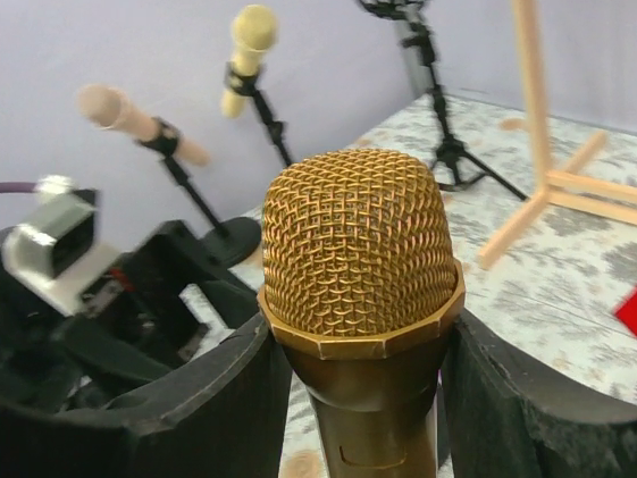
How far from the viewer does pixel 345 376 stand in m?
0.105

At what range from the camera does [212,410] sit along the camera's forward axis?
0.076m

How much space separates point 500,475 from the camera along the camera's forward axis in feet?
0.239

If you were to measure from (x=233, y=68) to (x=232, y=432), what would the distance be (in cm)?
62.6

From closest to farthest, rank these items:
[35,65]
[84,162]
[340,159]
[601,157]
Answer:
[340,159]
[601,157]
[35,65]
[84,162]

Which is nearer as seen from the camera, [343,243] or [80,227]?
[343,243]

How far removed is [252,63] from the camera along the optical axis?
24.57 inches

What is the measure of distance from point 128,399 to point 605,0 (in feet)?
2.328

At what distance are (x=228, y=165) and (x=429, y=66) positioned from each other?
414 millimetres

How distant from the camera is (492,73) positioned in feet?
2.669

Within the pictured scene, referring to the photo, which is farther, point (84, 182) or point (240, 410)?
point (84, 182)

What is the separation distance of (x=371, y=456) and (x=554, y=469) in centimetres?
8.1

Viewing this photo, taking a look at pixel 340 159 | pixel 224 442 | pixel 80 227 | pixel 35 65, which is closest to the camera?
pixel 224 442

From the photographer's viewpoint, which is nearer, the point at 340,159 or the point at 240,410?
the point at 240,410

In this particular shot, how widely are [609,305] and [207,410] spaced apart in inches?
18.66

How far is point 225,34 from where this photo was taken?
773 millimetres

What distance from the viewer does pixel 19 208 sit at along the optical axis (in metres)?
0.724

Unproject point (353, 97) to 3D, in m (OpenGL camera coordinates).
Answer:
(0.068, 0.266, -0.926)

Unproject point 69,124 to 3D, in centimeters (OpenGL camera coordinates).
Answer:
(-34.0, 15.8, -71.6)

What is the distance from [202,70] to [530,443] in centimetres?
79.7

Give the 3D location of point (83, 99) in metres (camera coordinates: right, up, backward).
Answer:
(-0.258, 0.155, -0.574)

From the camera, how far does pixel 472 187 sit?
0.664 meters

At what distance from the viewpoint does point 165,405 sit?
73 millimetres
